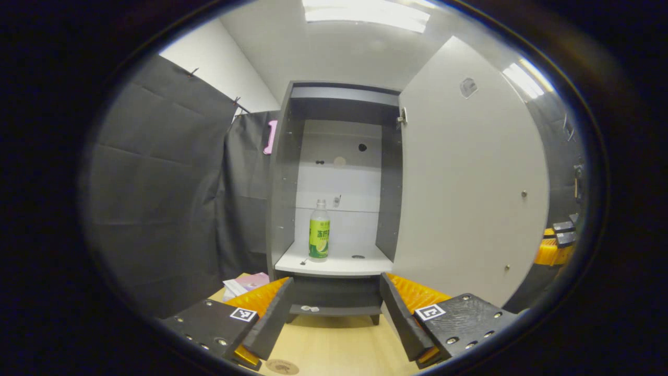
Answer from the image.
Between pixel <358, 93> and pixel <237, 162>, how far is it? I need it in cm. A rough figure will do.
93

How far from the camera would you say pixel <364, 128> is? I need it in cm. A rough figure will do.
71

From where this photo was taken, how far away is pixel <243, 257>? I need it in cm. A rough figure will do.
90

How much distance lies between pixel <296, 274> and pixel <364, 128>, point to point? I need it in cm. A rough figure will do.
82

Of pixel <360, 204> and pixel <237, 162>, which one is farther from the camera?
pixel <237, 162>

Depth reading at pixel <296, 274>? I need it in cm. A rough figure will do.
66

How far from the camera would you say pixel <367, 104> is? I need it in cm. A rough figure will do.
46

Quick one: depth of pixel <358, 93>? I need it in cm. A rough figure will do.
44

